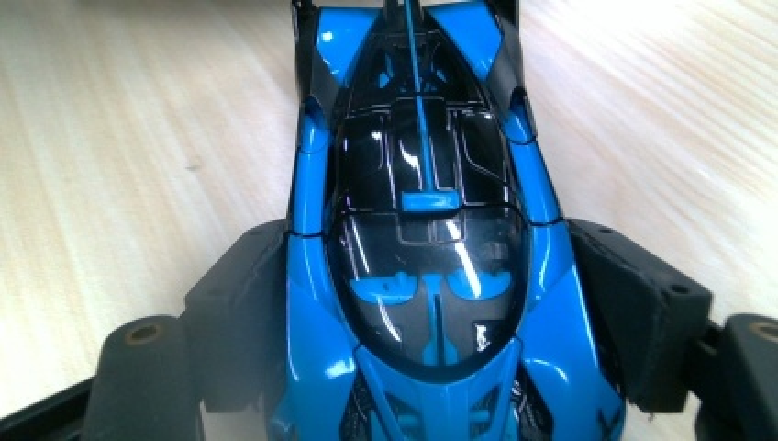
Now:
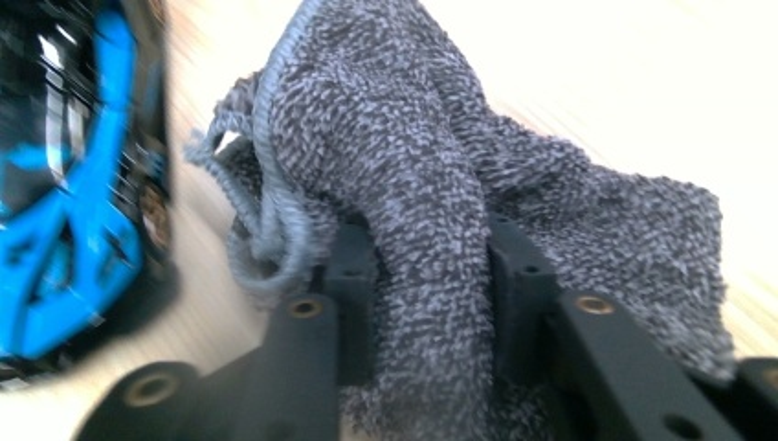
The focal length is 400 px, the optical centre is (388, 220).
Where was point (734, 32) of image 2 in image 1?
out of view
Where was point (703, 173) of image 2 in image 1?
out of view
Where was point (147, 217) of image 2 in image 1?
moved
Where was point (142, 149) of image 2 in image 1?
moved
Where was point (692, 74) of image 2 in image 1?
out of view
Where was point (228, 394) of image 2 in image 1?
on the gripper
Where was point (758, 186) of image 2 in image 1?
out of view
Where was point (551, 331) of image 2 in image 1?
on the gripper
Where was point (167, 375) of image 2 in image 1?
on the gripper
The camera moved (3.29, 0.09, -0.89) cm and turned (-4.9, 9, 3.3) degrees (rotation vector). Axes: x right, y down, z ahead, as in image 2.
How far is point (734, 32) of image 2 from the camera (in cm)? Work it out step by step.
In image 1: out of view, so can't triangulate
Depth ≈ 18.4 cm
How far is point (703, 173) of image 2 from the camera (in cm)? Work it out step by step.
In image 1: out of view, so can't triangulate
Depth ≈ 14.8 cm
